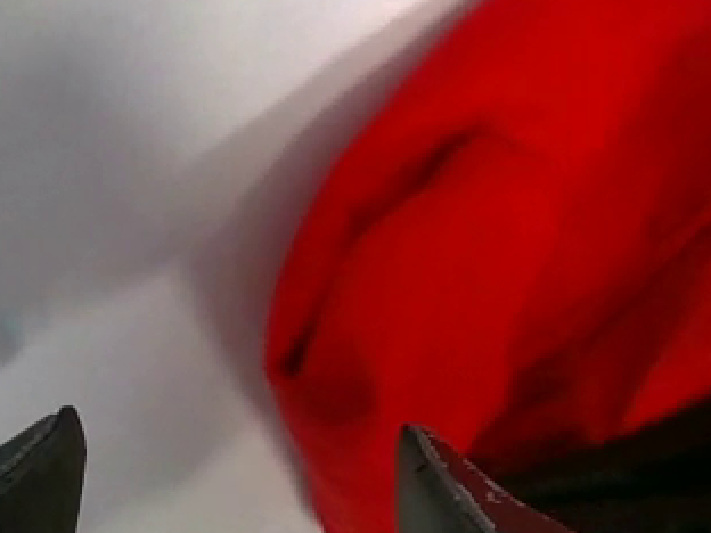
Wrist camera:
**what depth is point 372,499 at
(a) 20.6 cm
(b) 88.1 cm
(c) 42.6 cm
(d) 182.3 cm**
(a)

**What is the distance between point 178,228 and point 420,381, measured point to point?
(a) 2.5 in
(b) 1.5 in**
(a)

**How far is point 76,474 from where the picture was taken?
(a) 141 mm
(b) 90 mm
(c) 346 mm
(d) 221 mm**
(a)

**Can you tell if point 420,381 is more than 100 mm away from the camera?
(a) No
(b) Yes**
(b)

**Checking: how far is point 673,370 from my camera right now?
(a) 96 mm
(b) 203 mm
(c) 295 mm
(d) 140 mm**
(c)

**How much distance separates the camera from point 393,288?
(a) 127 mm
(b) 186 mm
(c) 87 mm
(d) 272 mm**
(b)

